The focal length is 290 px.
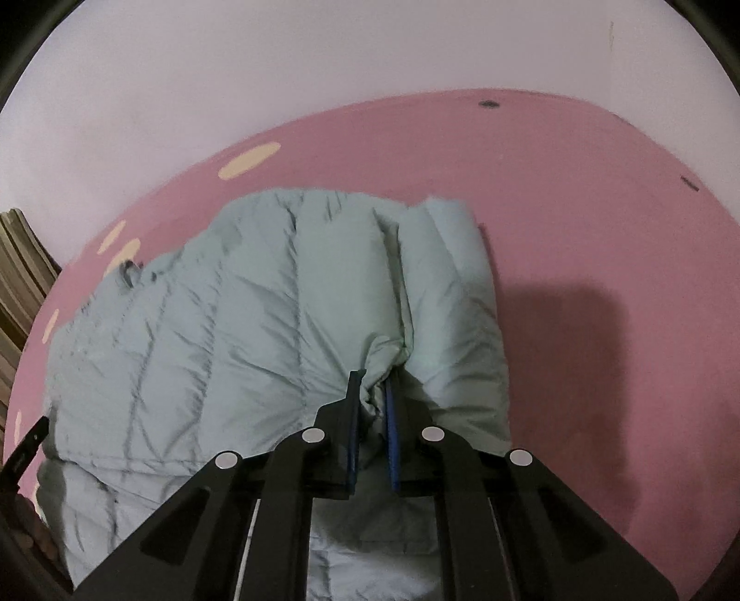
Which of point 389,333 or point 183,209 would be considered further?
point 183,209

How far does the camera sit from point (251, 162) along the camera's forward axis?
32.0cm

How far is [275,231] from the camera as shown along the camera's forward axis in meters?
0.181

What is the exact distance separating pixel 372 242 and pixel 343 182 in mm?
111

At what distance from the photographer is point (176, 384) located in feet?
0.428

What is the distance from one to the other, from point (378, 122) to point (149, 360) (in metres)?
0.360

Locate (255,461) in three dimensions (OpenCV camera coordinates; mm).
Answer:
(-33, 41, 65)

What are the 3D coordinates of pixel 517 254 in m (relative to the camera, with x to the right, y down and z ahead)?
(0.081, -0.032, 0.146)

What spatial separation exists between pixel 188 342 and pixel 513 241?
0.206 metres

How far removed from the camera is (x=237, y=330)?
5.52 inches

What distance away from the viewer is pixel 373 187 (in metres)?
0.212

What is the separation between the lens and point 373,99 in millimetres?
404

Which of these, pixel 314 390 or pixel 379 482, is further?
pixel 314 390

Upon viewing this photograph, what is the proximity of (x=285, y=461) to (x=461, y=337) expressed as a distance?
8.2 centimetres

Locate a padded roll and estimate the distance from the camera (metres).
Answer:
(453,287), 0.127 metres

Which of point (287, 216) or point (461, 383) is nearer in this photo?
point (461, 383)

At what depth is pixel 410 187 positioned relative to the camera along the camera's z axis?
0.665 ft

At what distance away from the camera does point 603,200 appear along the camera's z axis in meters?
0.159
